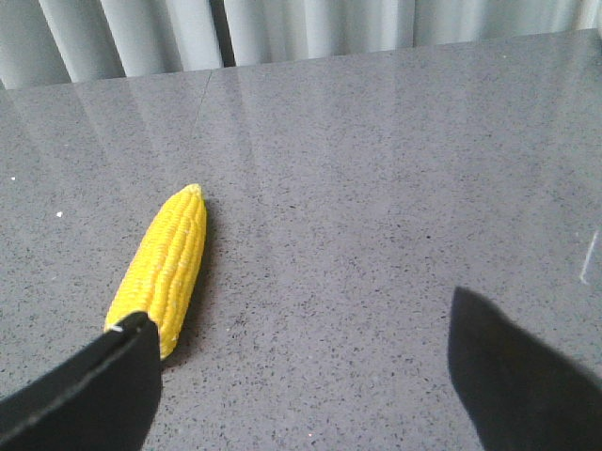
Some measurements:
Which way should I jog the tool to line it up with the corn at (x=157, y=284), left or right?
left
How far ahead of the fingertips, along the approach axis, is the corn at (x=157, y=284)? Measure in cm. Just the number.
17.5
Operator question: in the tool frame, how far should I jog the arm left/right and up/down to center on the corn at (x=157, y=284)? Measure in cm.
left: 9.8 and down: 8.1
